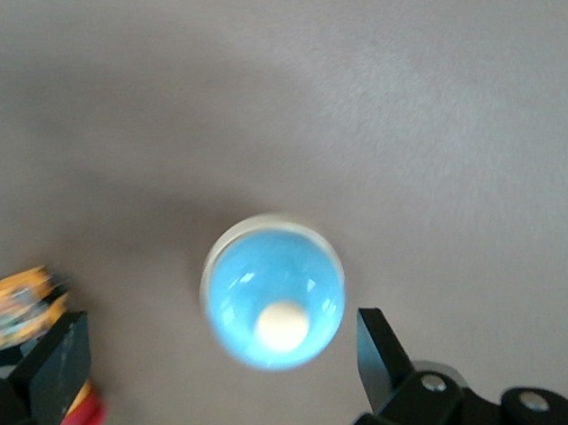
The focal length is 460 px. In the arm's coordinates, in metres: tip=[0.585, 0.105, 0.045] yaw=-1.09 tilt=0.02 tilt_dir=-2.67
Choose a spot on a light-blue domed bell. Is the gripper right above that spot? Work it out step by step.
Light-blue domed bell: pixel (271, 287)
Going straight down, the gripper lands at: (225, 291)
Gap right in the picture: about 0.019 m
Gap up in the picture: about 0.004 m
Picture right, in the arm's axes = (cos(yaw), sin(yaw)) = (cos(-1.09), sin(-1.09)) = (0.462, -0.887)
Picture up, in the arm's axes = (-sin(yaw), cos(yaw)) = (0.887, 0.462)
Move = gap right * picture right + gap up * picture up = 0.019 * (0.462, -0.887) + 0.004 * (0.887, 0.462) = (0.012, -0.015) m
Target = tip + move = (0.585, 0.105) + (0.012, -0.015) = (0.597, 0.090) m
Distance to move = sqrt(0.012^2 + (-0.015)^2) = 0.019 m
Lined up (within 0.02 m)? 0.019 < 0.02, so yes
